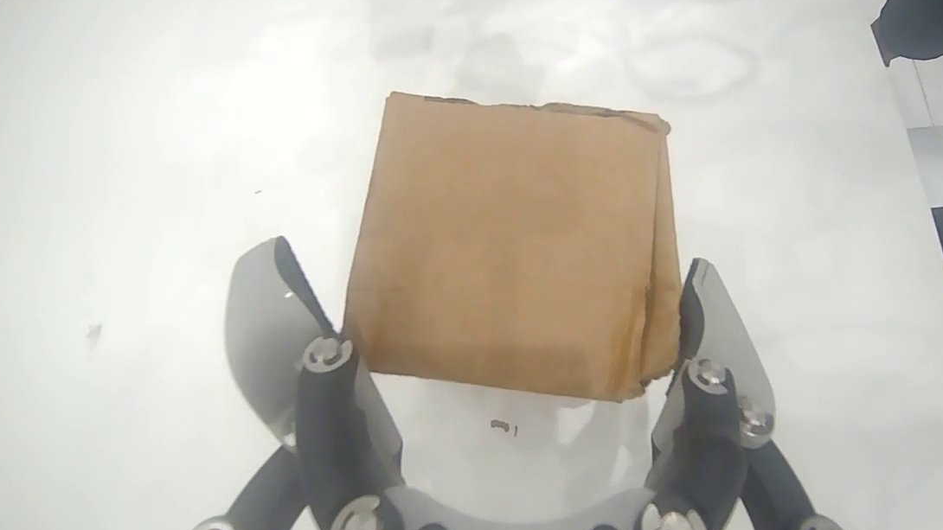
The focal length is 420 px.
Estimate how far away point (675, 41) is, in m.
0.221
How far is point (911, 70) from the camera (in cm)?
99.9
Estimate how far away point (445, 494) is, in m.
0.170
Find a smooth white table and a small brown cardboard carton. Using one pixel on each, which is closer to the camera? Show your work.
Smooth white table: pixel (201, 63), depth: about 23.4 cm
Small brown cardboard carton: pixel (514, 235), depth: about 10.8 cm
Compare the depths: 10.8 < 23.4
Closer: small brown cardboard carton
